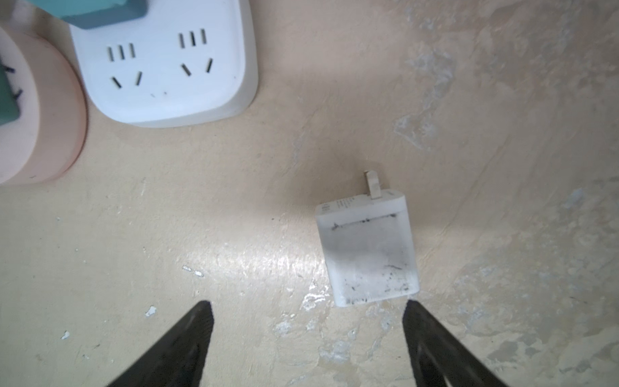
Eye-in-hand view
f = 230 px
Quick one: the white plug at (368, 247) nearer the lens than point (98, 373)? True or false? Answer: true
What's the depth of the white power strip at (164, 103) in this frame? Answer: about 12.8 centimeters
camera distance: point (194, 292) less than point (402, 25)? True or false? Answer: false
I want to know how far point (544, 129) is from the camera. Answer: about 14.8 centimeters
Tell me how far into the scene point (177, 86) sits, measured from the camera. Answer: about 12.6 centimeters
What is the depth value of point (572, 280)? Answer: about 16.3 centimeters
